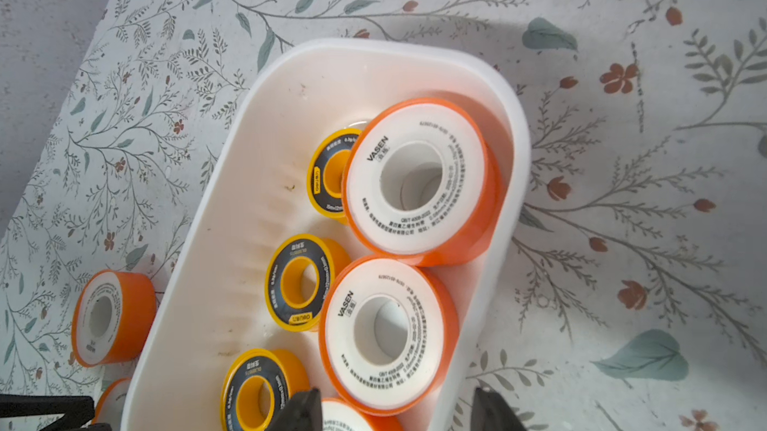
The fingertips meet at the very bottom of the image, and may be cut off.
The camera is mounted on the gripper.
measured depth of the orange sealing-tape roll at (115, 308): 29.2cm
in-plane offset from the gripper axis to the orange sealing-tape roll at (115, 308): left: 22.6cm, down: 11.0cm
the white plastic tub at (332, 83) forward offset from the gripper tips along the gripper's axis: 16.0cm
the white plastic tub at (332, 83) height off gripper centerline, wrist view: up: 5.3cm
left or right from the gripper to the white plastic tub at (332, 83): left
